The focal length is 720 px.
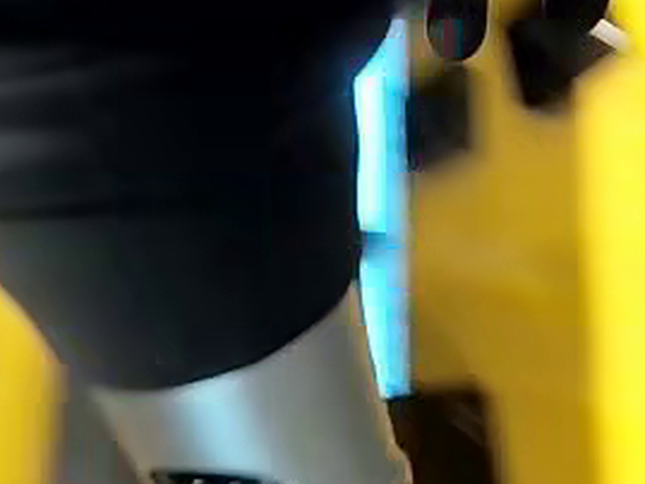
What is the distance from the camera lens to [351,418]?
91 mm

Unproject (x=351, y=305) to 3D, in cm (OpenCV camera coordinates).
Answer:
(0.4, 0.7, 8.6)

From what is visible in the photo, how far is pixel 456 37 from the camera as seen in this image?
0.169m

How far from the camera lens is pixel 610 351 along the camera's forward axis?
584 mm

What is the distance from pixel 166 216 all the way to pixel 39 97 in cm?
1.5

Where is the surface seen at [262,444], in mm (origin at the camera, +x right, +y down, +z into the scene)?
(-6, 22, 85)

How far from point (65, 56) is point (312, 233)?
29 millimetres

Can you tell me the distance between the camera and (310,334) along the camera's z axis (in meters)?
0.081

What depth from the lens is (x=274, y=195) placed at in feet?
0.230

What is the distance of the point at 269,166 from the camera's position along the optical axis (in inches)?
2.68

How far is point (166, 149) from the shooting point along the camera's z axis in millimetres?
64

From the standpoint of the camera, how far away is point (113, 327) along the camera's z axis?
0.248 ft

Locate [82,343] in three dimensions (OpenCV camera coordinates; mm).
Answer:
(-24, 10, 79)

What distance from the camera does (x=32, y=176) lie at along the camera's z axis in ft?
0.215
